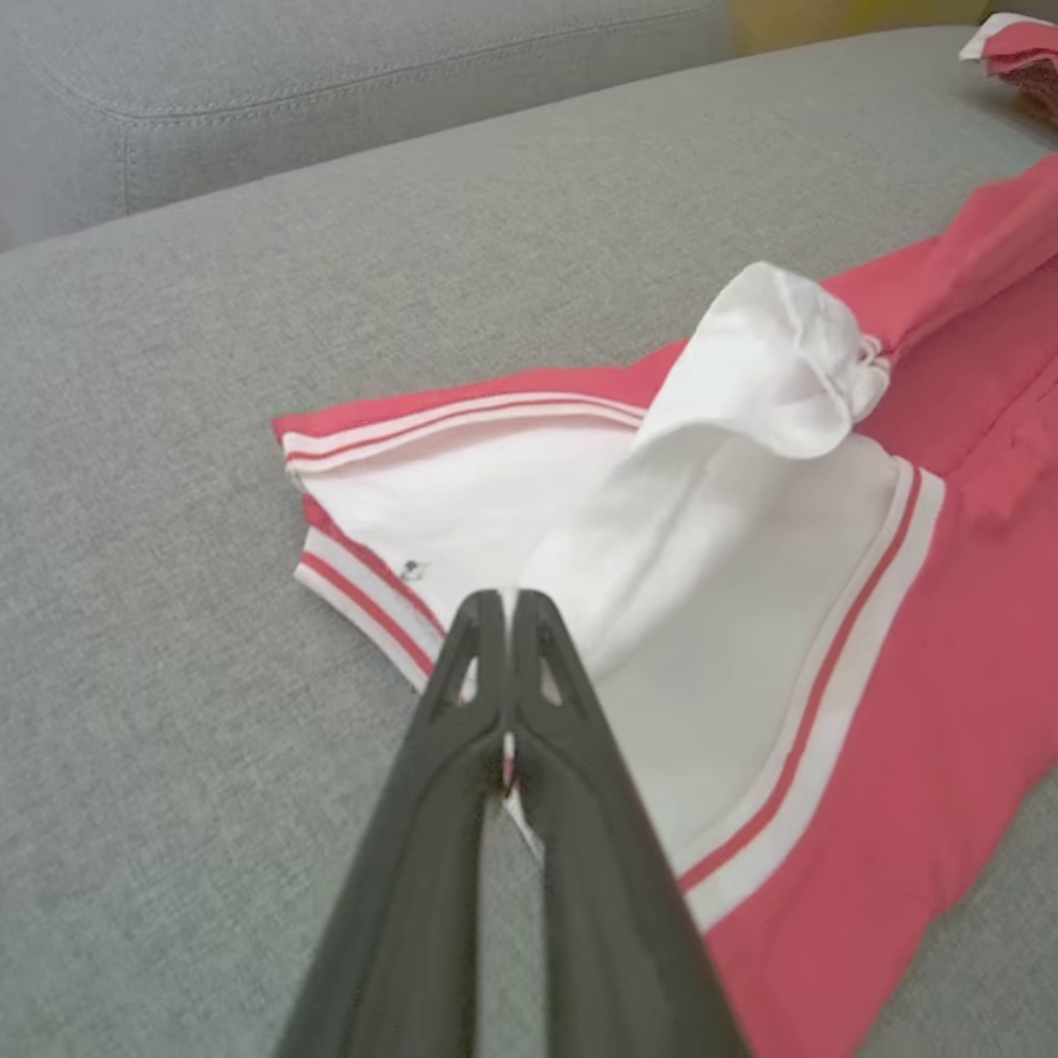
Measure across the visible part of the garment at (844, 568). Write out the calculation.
True size ≈ 15.7 cm
Endpoints: (742, 274), (959, 894)
Size in pixels = √((959 - 742)² + (894 - 274)²) = 657 px
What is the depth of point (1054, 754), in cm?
19.4
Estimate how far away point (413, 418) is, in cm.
19.3
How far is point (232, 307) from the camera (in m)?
0.248
